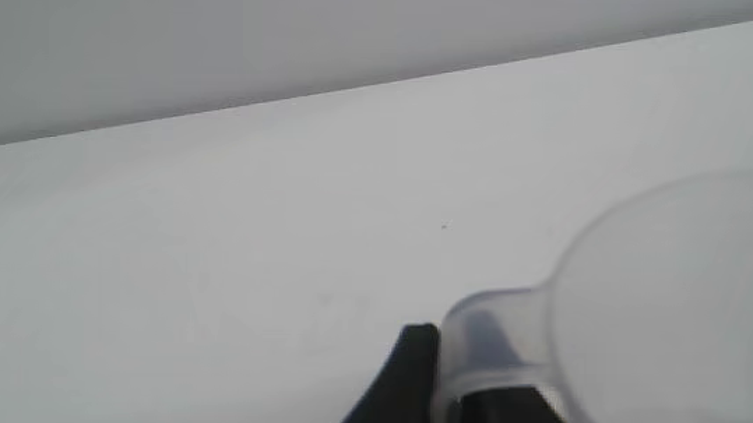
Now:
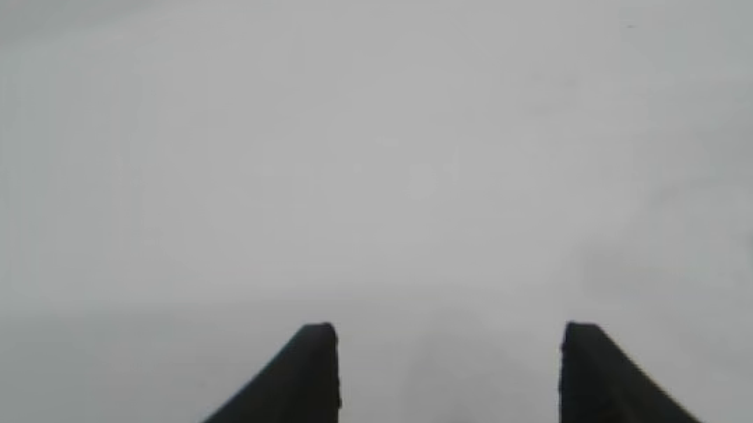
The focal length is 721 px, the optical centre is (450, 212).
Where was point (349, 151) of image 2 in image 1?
[75, 422]
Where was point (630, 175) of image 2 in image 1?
out of view
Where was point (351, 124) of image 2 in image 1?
[91, 382]
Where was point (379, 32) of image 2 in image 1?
[165, 251]
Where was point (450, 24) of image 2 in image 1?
[245, 234]
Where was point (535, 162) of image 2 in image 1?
out of view
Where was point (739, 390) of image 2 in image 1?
out of view
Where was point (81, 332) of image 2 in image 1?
out of view
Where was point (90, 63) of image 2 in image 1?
out of view
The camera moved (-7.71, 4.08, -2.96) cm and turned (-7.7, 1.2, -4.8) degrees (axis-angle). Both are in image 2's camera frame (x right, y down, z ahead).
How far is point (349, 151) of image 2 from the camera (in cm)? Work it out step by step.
Match in image 1: (75, 422)
Lens distortion: small
With the camera's turn undone = (75, 422) rotated by (7.7, -1.2, 4.8) degrees = (54, 290)
Disparity in x = 54 - 349 = -295 px
Pixels from centre = 54 - 450 = -396 px
Depth = (focal length * move right - pixels from centre * move ahead) / disparity = (721 * (-7.71) - (-396) * (-2.96)) / (-295) = (-5558.91 - 1172.16) / (-295) = -6731.07 / (-295) = 22.8 cm
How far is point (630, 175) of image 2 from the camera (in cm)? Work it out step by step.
Match in image 1: out of view, so can't triangulate
Depth ~ 21.5 cm
